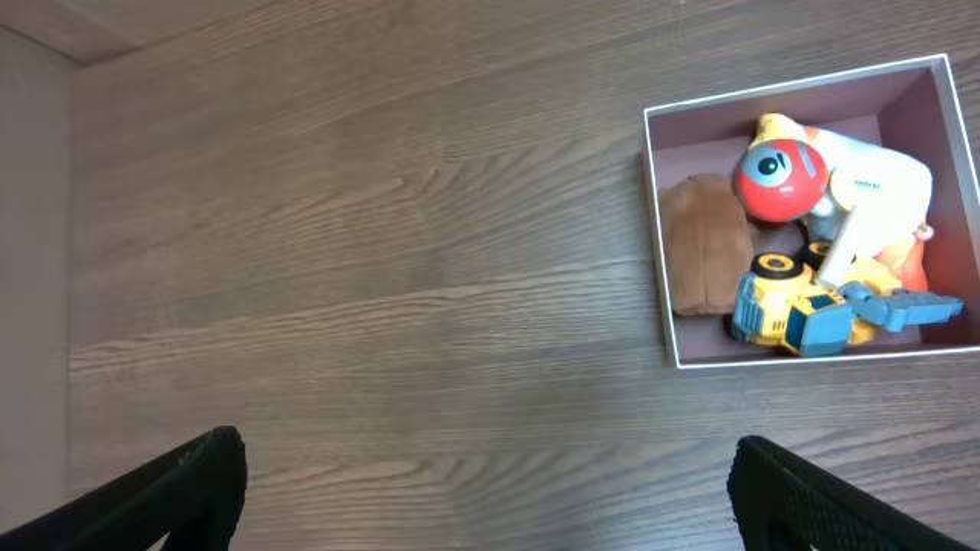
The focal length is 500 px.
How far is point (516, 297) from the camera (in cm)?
47.0
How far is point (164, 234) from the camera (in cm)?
59.2
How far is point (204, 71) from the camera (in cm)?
60.5
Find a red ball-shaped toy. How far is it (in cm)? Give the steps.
Location: (784, 175)
Edges: (738, 180), (827, 180)
Size in the image = 827 − 738 = 89 px
Real size ≈ 5.8 cm
Depth = focal length × real size ÷ size in the image = 500 × 5.8 ÷ 89 = 32.6 cm
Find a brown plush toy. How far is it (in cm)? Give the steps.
Location: (702, 213)
Edges: (698, 174), (717, 312)
Size in the image = √((717 − 698)² + (312 − 174)²) = 139 px
Real size ≈ 10.4 cm
Depth = focal length × real size ÷ size in the image = 500 × 10.4 ÷ 139 = 37.4 cm
